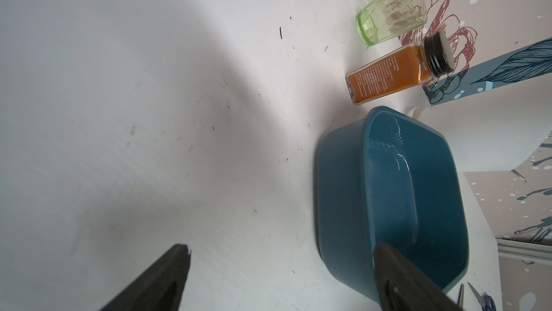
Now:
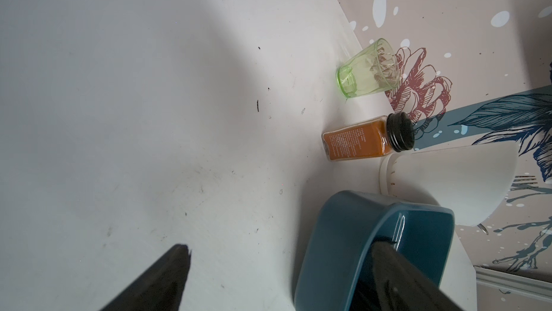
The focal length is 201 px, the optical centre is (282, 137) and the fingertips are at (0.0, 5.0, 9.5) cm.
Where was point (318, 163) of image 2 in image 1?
[343, 105]
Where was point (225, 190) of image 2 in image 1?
[252, 112]
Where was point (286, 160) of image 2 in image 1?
[311, 94]
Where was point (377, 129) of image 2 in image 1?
[412, 53]
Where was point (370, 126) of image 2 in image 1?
[405, 51]
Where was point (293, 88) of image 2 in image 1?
[315, 23]
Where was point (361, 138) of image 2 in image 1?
[393, 68]
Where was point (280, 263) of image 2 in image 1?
[310, 199]
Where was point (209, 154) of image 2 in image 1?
[234, 71]
